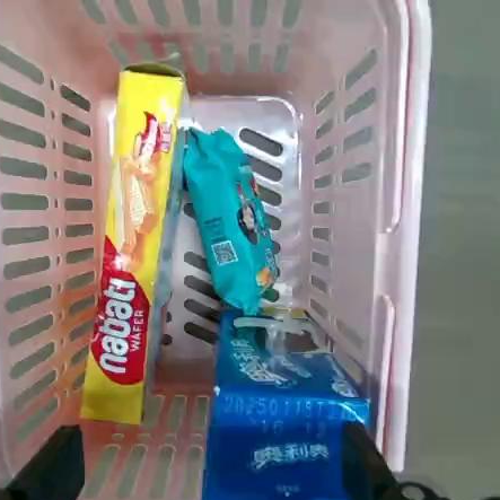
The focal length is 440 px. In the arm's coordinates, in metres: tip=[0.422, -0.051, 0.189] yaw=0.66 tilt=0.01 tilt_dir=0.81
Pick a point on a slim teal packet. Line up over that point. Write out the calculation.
Slim teal packet: at (229, 220)
Where the gripper would land: (216, 416)
Gap right in the image ≈ 0.004 m
Gap up in the image ≈ 0.073 m
Image right, in the arm's axes = (cos(yaw), sin(yaw)) = (cos(0.66), sin(0.66)) = (0.790, 0.613)
Image up, in the arm's axes = (-sin(yaw), cos(yaw)) = (-0.613, 0.790)
Move = gap right · image right + gap up · image up = 0.004 · (0.790, 0.613) + 0.073 · (-0.613, 0.790) = (-0.042, 0.060) m
Goal = tip + move = (0.422, -0.051) + (-0.042, 0.060) = (0.380, 0.009) m
Length of the move = √((-0.042)² + 0.060²) = 0.073 m
Lined up already (within 0.02 m)? 0.073 ≥ 0.02, so no
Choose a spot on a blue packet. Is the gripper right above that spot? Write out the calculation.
Blue packet: at (283, 433)
Where the gripper would land: (216, 416)
Gap right in the image ≈ 0.025 m
Gap up in the image ≈ -0.007 m
Image right, in the arm's axes = (cos(yaw), sin(yaw)) = (cos(0.66), sin(0.66)) = (0.790, 0.613)
Image up, in the arm's axes = (-sin(yaw), cos(yaw)) = (-0.613, 0.790)
Move = gap right · image right + gap up · image up = 0.025 · (0.790, 0.613) + (-0.007) · (-0.613, 0.790) = (0.024, 0.010) m
Goal = tip + move = (0.422, -0.051) + (0.024, 0.010) = (0.446, -0.041) m
Length of the move = √(0.024² + 0.010²) = 0.026 m
Lined up (within 0.02 m)? 0.026 ≥ 0.02, so no
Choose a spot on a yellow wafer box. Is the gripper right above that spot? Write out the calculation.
Yellow wafer box: at (131, 294)
Where the gripper would land: (216, 416)
Gap right in the image ≈ -0.050 m
Gap up in the image ≈ 0.034 m
Image right, in the arm's axes = (cos(yaw), sin(yaw)) = (cos(0.66), sin(0.66)) = (0.790, 0.613)
Image up, in the arm's axes = (-sin(yaw), cos(yaw)) = (-0.613, 0.790)
Move = gap right · image right + gap up · image up = -0.050 · (0.790, 0.613) + 0.034 · (-0.613, 0.790) = (-0.060, -0.004) m
Goal = tip + move = (0.422, -0.051) + (-0.060, -0.004) = (0.362, -0.055) m
Length of the move = √((-0.060)² + (-0.004)²) = 0.060 m
Lined up (within 0.02 m)? 0.060 ≥ 0.02, so no
